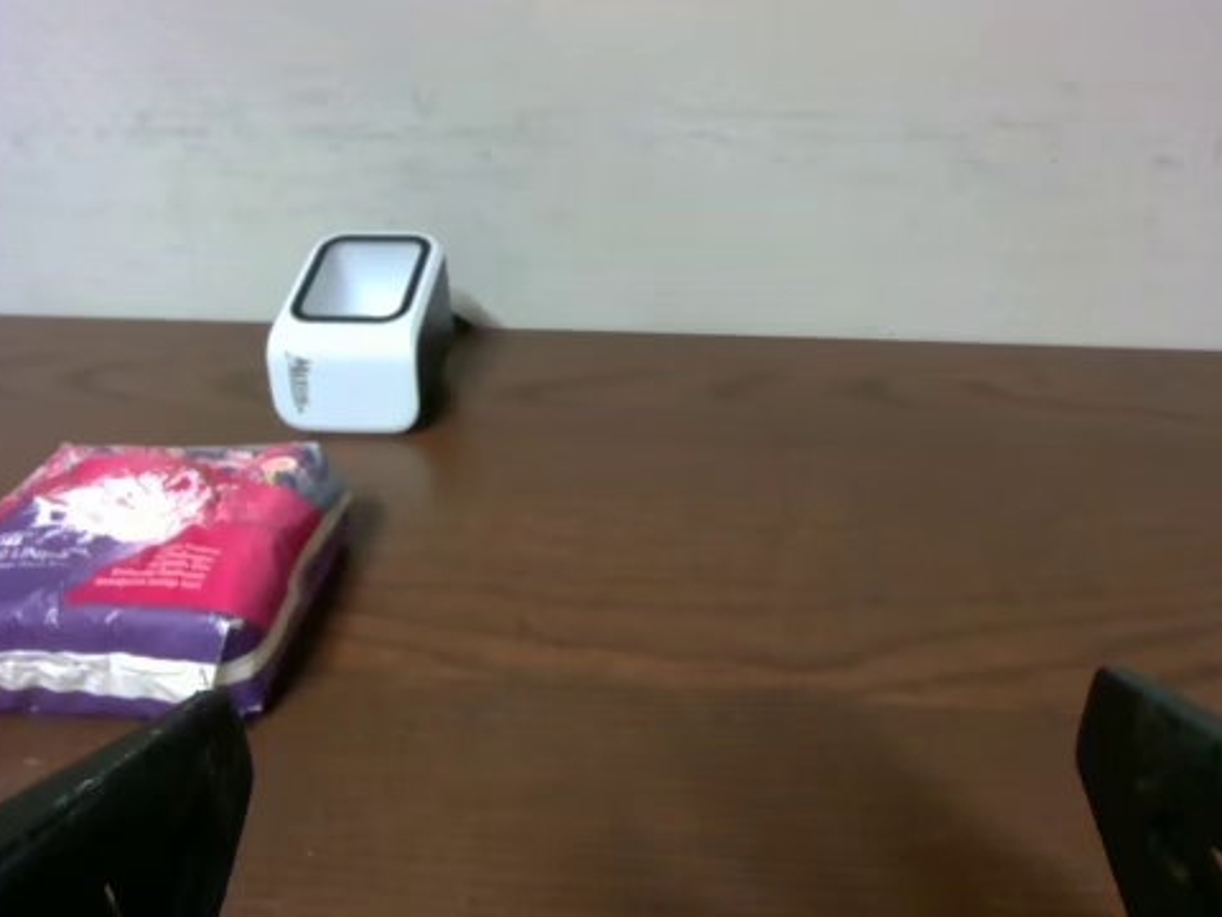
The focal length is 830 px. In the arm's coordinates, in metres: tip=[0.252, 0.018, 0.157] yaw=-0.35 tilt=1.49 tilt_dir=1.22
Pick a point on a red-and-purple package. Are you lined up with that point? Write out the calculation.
Red-and-purple package: at (113, 599)
Going straight down, the gripper lands: below the image
Error right in the image ~ -0.187 m
Error up in the image ~ 0.157 m
Image right, in the arm's axes = (cos(yaw), sin(yaw)) = (cos(-0.35), sin(-0.35)) = (0.939, -0.343)
Image up, in the arm's axes = (-sin(yaw), cos(yaw)) = (0.343, 0.939)
Move = error right * image right + error up * image up = -0.187 * (0.939, -0.343) + 0.157 * (0.343, 0.939) = (-0.122, 0.212) m
Target = tip + move = (0.252, 0.018) + (-0.122, 0.212) = (0.130, 0.230) m
Distance to move = sqrt((-0.122)**2 + 0.212**2) = 0.245 m
Lined up (within 0.02 m)? 0.245 >= 0.02, so no
